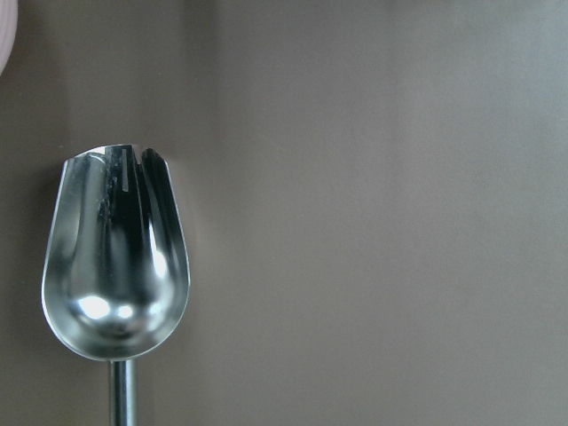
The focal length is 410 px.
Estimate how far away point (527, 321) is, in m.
0.348
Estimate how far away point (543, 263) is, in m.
0.342
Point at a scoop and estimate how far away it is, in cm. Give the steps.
Pixel: (115, 286)
Endpoints: (44, 274), (187, 294)
Apparent span = √((187 - 44)² + (294 - 274)²) = 144 px
Physical span ≈ 9.6 cm
Depth = focal length × physical span / apparent span = 410 × 9.6 / 144 = 27.3 cm
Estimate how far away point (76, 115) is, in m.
0.297
